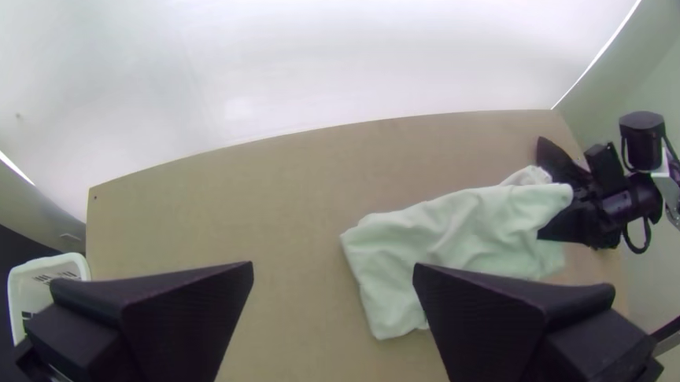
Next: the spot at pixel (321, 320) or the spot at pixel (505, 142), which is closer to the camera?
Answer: the spot at pixel (321, 320)
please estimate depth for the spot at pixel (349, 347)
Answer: roughly 12.7 in
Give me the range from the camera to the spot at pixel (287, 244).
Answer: roughly 14.8 in
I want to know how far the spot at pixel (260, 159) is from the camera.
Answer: roughly 16.8 in
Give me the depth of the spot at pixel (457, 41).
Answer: roughly 18.8 in
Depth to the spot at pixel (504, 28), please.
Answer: roughly 17.6 in
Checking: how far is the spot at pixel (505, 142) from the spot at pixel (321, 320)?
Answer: roughly 20.2 in
